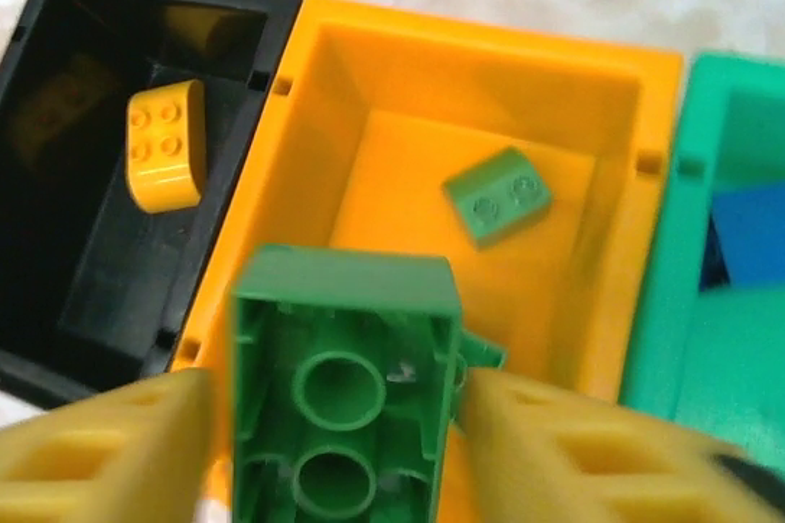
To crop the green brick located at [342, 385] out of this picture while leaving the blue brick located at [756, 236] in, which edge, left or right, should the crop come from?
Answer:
left
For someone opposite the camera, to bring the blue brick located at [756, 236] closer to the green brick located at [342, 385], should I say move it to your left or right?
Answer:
right
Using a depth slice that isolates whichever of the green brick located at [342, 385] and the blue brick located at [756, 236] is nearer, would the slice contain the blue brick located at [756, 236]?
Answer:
no
